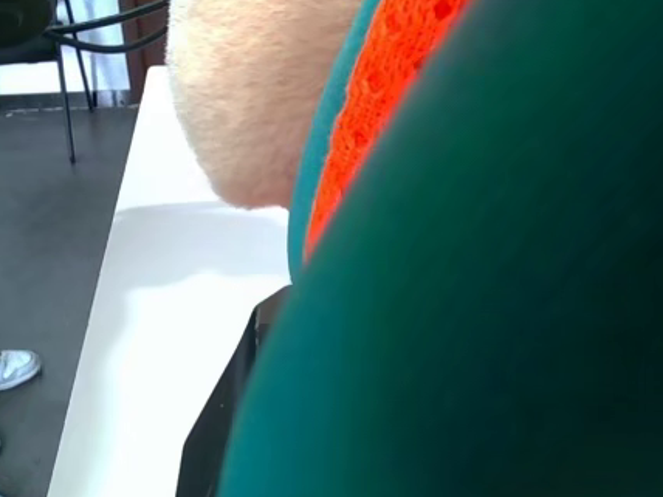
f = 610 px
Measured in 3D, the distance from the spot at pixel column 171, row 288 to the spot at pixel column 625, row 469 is 31.1 cm.
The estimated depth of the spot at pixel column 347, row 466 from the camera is 6.2 cm.
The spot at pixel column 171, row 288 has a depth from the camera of 35.2 cm.
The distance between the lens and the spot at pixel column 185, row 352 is 31.1 cm.
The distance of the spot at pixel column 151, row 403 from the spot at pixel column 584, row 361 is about 25.4 cm.
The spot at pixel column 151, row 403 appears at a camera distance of 28.3 cm.
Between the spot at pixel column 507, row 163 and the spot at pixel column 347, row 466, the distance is 3.4 cm.
